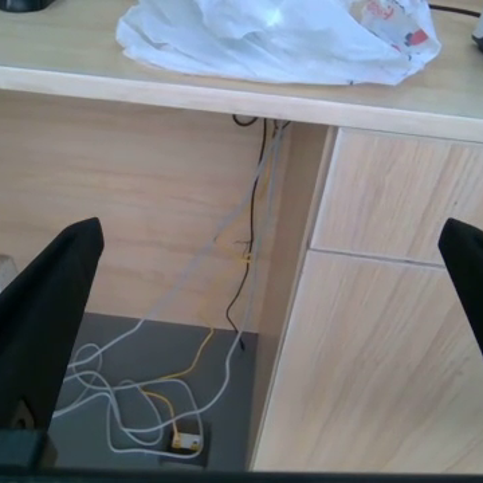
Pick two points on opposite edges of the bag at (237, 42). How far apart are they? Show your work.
Actual size ≈ 26.0 cm
Opposite edges: (118, 42), (438, 42)
Size in pixels = 438 − 118 = 320 px
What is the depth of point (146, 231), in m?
1.068
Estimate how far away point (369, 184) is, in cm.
35.9
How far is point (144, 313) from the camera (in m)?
1.285
